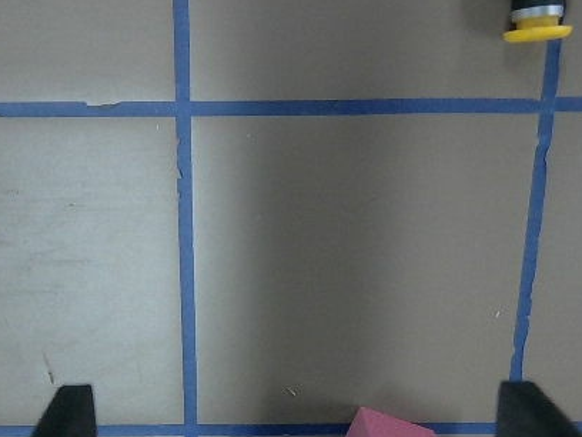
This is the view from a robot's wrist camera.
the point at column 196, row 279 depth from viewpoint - 18.1 in
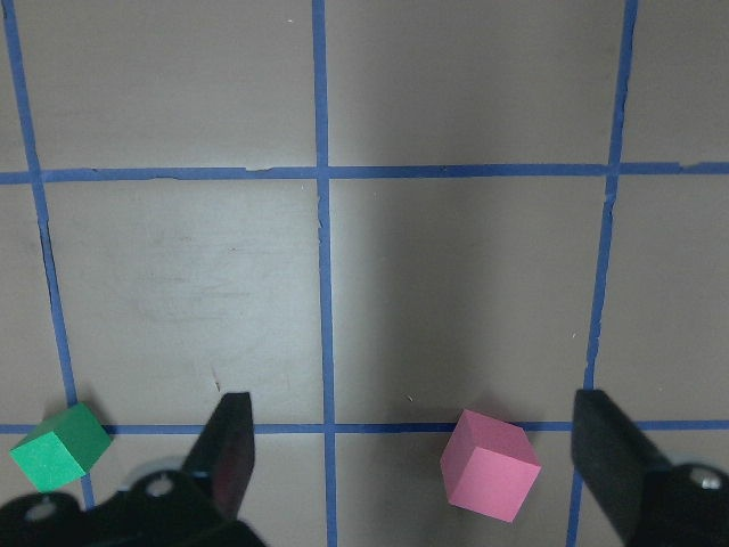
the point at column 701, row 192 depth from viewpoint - 17.3 in
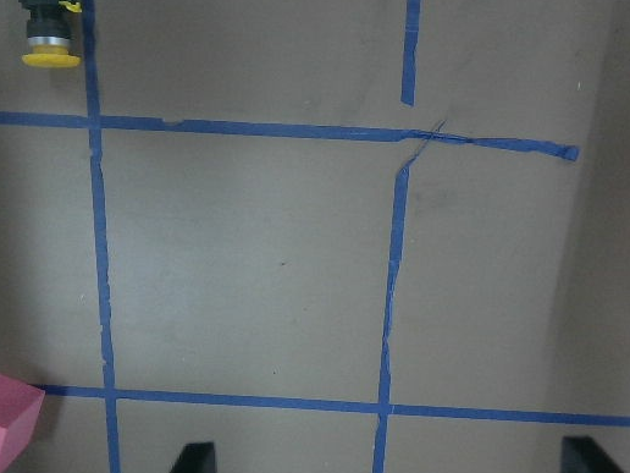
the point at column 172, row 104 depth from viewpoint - 17.5 in
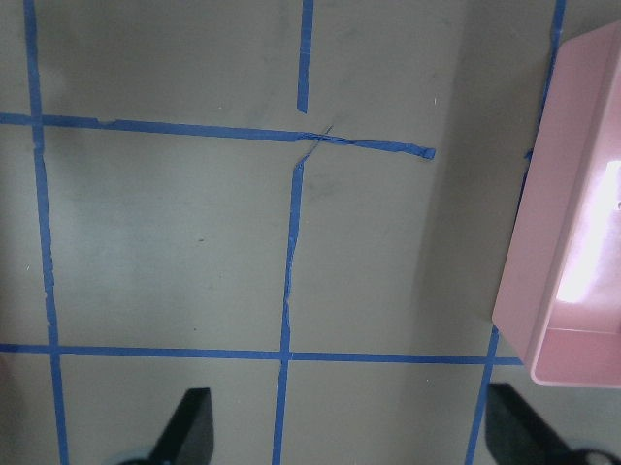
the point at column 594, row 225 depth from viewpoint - 19.0 in
